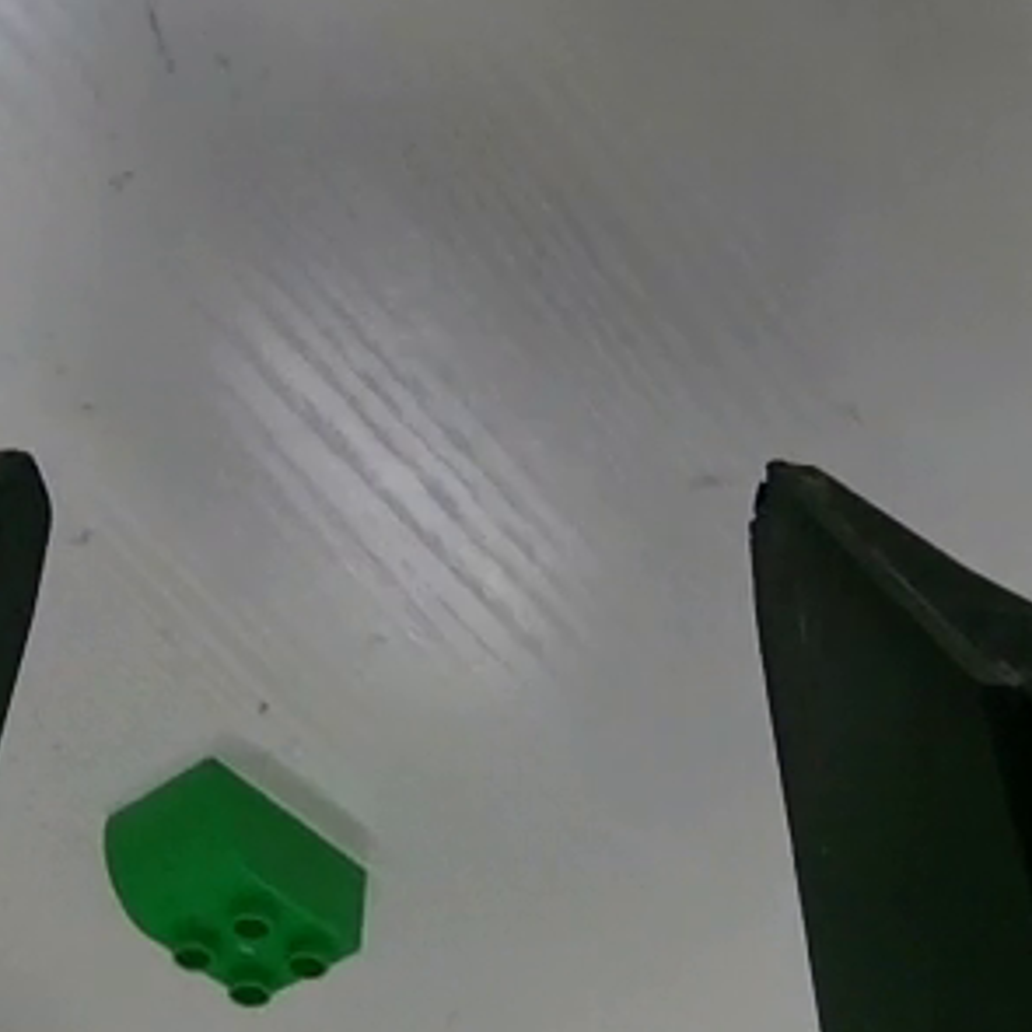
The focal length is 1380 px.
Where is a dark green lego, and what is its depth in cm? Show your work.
Pixel: (257, 904)
Edges: (128, 809), (335, 965)
Size in pixels = sqrt((335 - 128)^2 + (965 - 809)^2) = 259 px
Actual size ≈ 5.2 cm
Depth = focal length * actual size / size in pixels = 1380 * 5.2 / 259 = 27.7 cm
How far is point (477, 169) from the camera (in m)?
0.205
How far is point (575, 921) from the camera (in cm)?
30.1
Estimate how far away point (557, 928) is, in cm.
30.2
